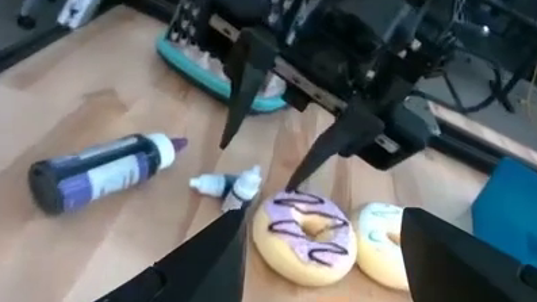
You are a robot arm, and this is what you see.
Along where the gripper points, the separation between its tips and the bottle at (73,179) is 14.2 centimetres.
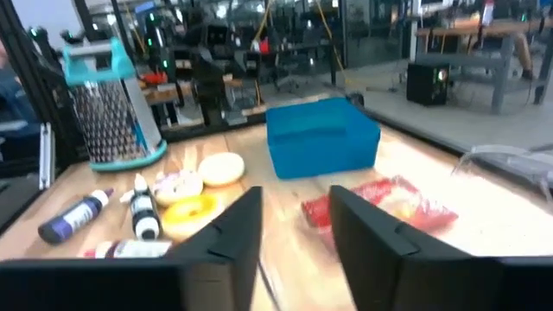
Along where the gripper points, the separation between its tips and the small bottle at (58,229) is 22.0 centimetres.
